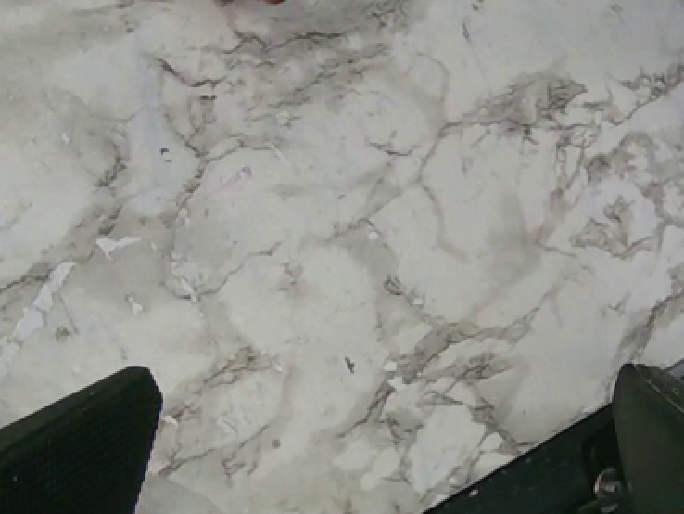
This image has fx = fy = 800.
(1) How long would a straight line from pixel (338, 45) to pixel (128, 464) be?
Options: 54.5 cm | 29.4 cm | 101.0 cm | 15.9 cm
Solution: 29.4 cm
(2) Which one is farther, camera-wise: pixel (599, 21) or pixel (338, 45)?
Options: pixel (599, 21) | pixel (338, 45)
Solution: pixel (599, 21)
(3) Measure pixel (599, 21) to pixel (531, 173), straight line.
Options: 12.6 cm | 56.2 cm | 26.6 cm
Solution: 12.6 cm
(4) What's the camera's distance to pixel (336, 505)?
Options: 74.9 cm | 39.3 cm
Solution: 39.3 cm
